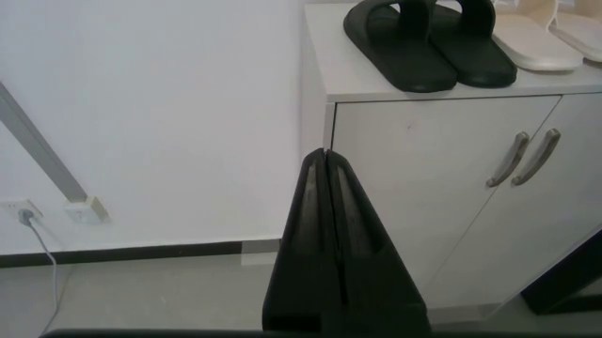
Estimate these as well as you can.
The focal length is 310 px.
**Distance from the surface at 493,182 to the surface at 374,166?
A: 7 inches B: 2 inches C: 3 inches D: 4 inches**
A

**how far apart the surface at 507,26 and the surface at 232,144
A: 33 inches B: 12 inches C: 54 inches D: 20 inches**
D

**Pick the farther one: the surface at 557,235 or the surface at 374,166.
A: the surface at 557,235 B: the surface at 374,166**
A

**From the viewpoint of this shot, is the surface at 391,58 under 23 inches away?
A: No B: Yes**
B

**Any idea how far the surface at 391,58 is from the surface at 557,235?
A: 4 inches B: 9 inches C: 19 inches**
C

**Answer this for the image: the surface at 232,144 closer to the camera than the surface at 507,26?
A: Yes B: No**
B

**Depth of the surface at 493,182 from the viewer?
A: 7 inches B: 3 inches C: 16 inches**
C

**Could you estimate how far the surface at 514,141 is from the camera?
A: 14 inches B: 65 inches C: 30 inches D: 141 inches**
A

